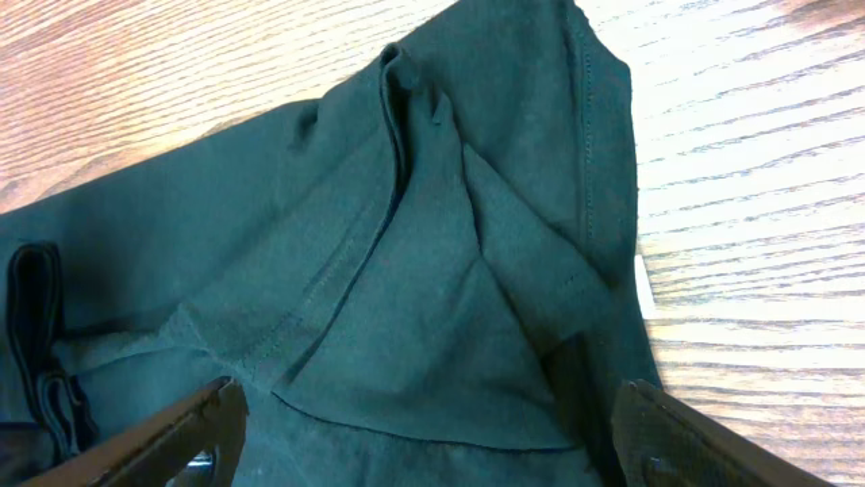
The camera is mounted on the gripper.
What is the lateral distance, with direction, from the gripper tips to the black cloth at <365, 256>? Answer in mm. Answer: That's 27 mm left.
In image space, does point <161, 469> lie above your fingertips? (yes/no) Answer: No.
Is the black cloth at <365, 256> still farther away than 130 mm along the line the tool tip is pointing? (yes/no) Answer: No
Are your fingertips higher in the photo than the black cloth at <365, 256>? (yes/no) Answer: No.
